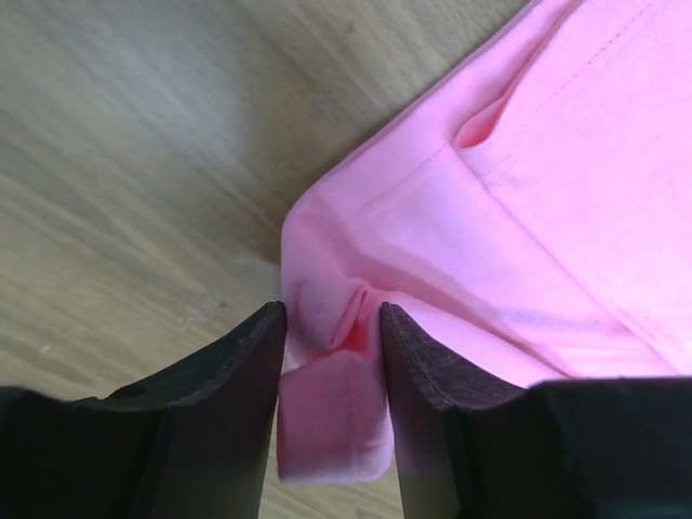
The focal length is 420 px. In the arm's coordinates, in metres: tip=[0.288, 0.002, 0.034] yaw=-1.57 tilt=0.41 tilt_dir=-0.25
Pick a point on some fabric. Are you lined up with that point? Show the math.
Fabric: at (517, 210)
Going straight down, the gripper lands at: (331, 306)
Offset right in the image ≈ 0.072 m
Offset up in the image ≈ 0.027 m
Image right, in the arm's axes = (cos(yaw), sin(yaw)) = (cos(-1.57), sin(-1.57)) = (0.001, -1.000)
Image up, in the arm's axes = (-sin(yaw), cos(yaw)) = (1.000, 0.001)
Move = offset right × image right + offset up × image up = 0.072 × (0.001, -1.000) + 0.027 × (1.000, 0.001) = (0.027, -0.072) m
Target = tip + move = (0.288, 0.002) + (0.027, -0.072) = (0.315, -0.070) m
Distance to move = √(0.027² + (-0.072)²) = 0.077 m
Lined up (within 0.02 m)? 0.077 ≥ 0.02, so no
